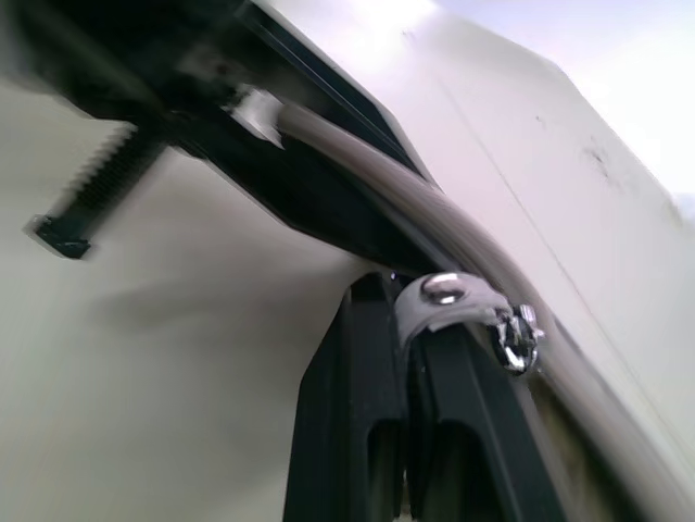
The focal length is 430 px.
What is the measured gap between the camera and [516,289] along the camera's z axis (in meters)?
0.076

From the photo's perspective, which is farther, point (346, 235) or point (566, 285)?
point (566, 285)

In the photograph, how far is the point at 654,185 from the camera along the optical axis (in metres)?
0.553

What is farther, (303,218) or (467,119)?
(467,119)

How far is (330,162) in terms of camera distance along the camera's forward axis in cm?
9.0

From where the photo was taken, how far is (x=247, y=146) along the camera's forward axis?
0.097 metres

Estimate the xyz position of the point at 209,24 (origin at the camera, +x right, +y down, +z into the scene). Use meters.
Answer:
(-0.027, -0.048, 0.086)

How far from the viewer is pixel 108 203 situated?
0.362 ft

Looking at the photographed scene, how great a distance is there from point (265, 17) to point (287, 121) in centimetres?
2.3

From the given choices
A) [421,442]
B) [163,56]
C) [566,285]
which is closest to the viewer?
[421,442]

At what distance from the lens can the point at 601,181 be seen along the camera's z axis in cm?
45.6

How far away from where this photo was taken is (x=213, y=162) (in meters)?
0.102

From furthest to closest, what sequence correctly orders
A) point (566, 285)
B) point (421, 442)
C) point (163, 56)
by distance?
point (566, 285), point (163, 56), point (421, 442)

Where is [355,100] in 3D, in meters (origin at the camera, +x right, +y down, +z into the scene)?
(0.003, -0.034, 0.090)

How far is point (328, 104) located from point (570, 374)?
0.069 metres

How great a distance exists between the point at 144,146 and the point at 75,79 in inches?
0.79

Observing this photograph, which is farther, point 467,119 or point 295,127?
point 467,119

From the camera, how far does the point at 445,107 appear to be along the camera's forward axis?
0.361 meters

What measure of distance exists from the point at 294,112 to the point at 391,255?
1.44 inches

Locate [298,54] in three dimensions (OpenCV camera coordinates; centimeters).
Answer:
(-0.9, -4.4, 9.1)

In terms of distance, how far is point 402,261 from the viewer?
0.083m

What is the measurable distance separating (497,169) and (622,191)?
23.0 cm
